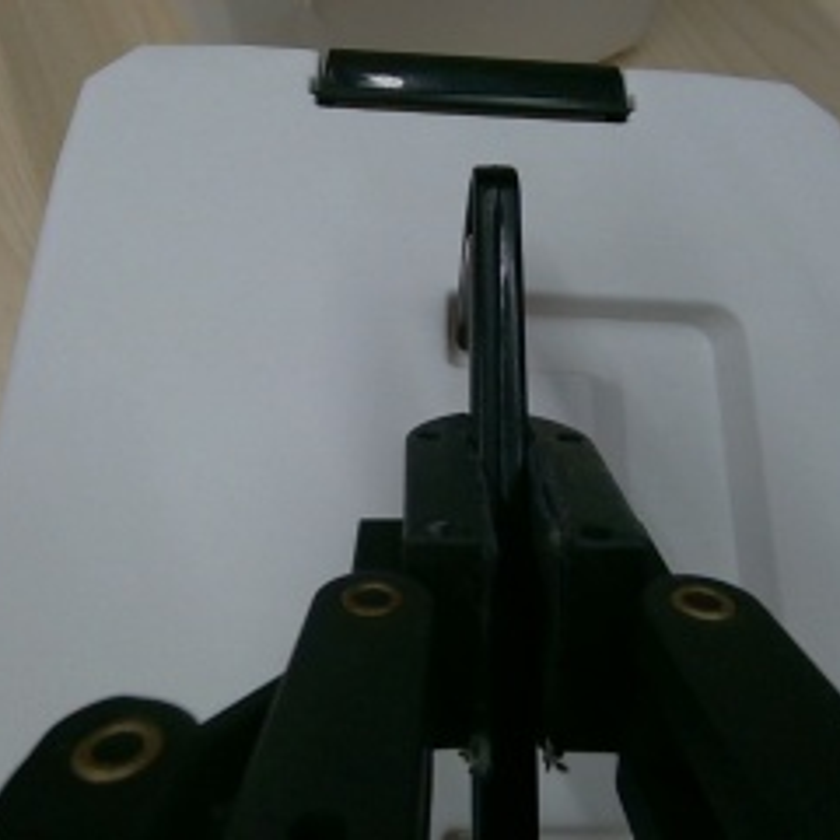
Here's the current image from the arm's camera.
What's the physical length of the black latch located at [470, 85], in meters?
0.067 meters.
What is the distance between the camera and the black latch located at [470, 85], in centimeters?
16.5 centimeters.
